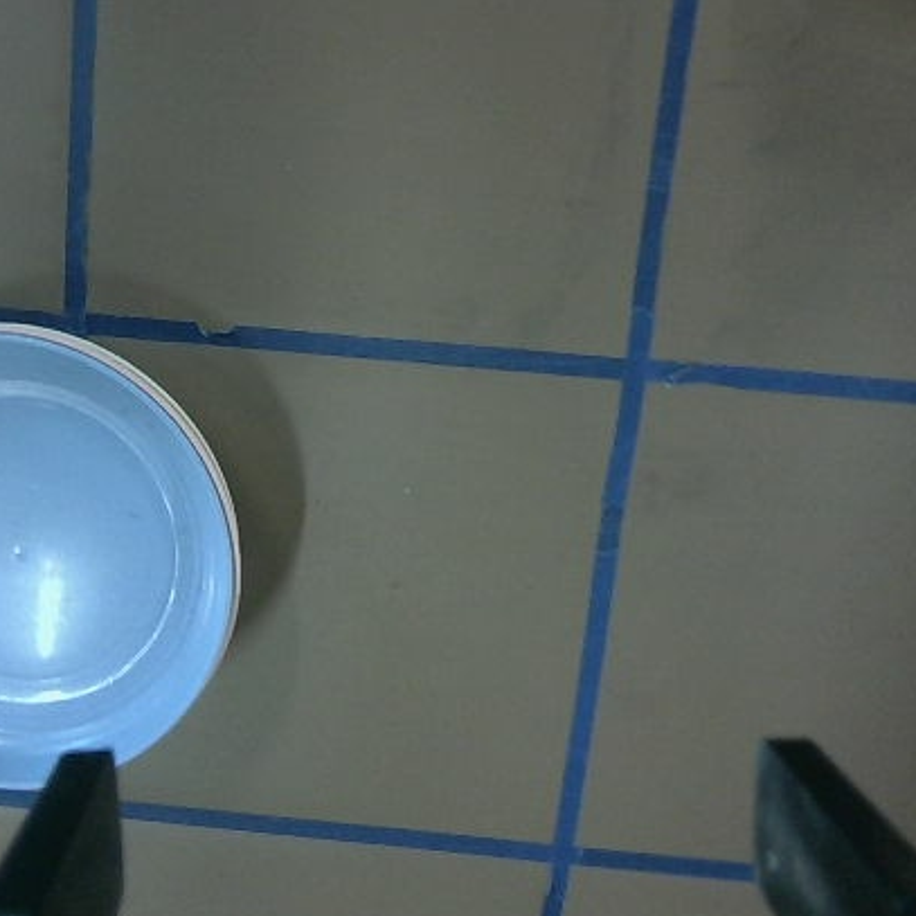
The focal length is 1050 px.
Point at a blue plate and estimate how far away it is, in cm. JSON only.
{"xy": [5, 539], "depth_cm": 48.4}
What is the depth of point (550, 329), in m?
0.45
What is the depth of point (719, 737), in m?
0.49
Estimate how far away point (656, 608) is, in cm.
47.8
